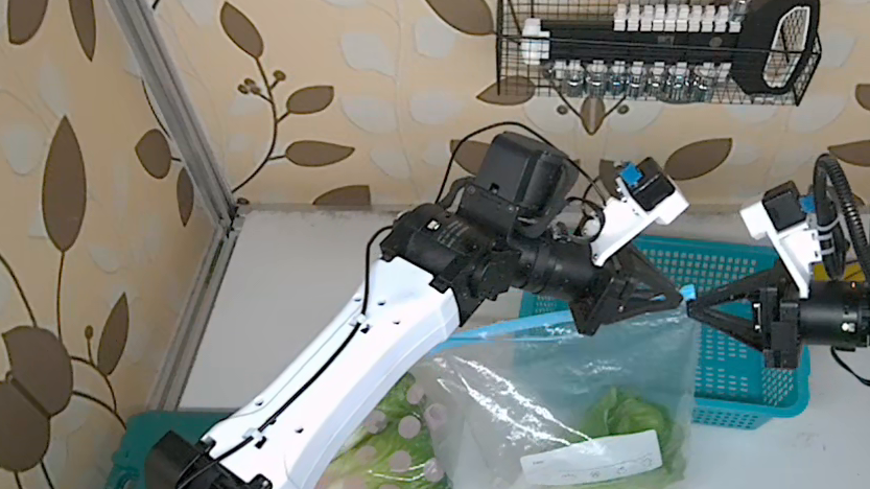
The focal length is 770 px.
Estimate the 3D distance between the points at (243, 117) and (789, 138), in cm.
81.2
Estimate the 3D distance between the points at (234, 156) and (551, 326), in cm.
71.5
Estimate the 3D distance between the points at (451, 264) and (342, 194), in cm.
77.4
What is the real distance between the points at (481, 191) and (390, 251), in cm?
9.2
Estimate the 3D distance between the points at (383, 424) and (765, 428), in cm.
47.3
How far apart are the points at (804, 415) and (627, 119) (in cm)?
49.9
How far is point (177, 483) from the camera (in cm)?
45.0
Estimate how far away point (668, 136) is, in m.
1.152
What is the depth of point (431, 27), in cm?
101.9
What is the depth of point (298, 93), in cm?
111.1
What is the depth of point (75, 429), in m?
0.903
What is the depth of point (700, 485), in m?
0.945
